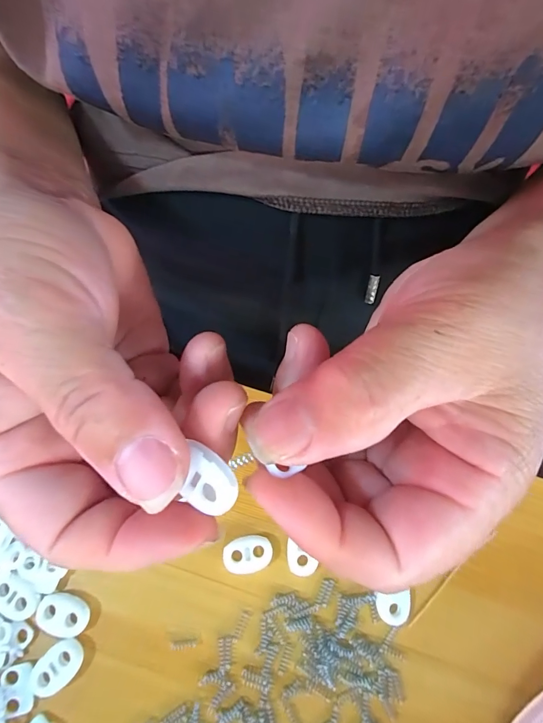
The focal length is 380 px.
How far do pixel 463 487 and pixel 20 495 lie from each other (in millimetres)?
111

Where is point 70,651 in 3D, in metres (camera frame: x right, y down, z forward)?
(-0.086, 0.124, 0.162)

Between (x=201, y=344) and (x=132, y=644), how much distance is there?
14.6cm

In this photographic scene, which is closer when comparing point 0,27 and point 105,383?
point 105,383

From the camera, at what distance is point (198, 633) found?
0.168 metres

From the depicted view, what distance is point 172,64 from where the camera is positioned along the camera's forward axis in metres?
0.144

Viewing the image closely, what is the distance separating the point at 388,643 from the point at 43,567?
6.22 inches

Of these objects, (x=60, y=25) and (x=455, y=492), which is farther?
(x=60, y=25)

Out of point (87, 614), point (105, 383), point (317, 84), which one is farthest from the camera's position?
point (87, 614)

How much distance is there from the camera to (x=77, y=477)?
0.104 metres

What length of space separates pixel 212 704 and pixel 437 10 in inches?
10.84

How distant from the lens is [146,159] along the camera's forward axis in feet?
0.662

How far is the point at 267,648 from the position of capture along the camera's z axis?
166 millimetres

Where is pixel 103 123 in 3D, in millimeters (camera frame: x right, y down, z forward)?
(-97, -139, 221)

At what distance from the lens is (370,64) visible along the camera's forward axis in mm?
139

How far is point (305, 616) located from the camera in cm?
17.0

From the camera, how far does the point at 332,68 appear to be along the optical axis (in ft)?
0.461

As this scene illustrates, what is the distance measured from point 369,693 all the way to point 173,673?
0.278 ft

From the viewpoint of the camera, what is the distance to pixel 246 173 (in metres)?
0.183

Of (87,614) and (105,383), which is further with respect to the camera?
(87,614)

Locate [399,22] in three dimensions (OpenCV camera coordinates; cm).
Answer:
(4.4, -11.6, 12.9)

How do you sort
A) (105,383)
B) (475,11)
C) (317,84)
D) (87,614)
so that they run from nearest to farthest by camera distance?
(105,383) → (475,11) → (317,84) → (87,614)
